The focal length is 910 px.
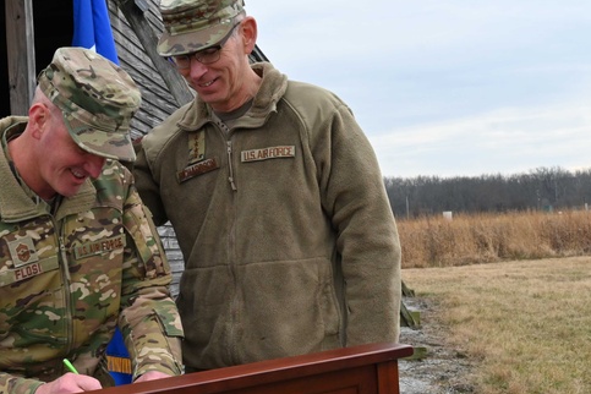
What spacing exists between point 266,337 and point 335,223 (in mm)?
398

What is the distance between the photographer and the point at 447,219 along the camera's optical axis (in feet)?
111

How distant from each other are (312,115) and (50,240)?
0.84 metres

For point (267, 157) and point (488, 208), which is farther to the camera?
point (488, 208)

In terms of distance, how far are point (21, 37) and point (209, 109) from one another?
272 cm

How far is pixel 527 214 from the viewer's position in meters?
34.2

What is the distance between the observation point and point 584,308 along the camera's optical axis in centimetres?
1469

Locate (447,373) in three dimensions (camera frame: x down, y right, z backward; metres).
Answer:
(1.97, 1.68, -10.20)

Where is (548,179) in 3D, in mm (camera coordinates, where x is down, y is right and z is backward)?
(-1419, 21073, -78198)

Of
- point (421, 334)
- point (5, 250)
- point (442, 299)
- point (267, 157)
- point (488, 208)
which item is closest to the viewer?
point (5, 250)

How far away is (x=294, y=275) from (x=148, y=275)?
424 mm

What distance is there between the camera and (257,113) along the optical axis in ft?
8.72

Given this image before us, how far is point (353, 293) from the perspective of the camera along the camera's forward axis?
2.63m

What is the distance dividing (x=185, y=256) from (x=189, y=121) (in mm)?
425

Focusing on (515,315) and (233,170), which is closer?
(233,170)

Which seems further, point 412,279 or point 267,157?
point 412,279

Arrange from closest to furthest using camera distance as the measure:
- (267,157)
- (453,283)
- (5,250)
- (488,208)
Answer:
(5,250) → (267,157) → (453,283) → (488,208)

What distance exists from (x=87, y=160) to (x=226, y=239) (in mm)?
625

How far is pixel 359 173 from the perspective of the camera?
2651 mm

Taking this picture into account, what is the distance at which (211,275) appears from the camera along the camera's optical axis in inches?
106

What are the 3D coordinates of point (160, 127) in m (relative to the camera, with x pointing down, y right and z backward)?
(-0.21, -0.42, -2.83)

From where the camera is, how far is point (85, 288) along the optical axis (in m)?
2.37

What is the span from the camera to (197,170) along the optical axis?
273 cm
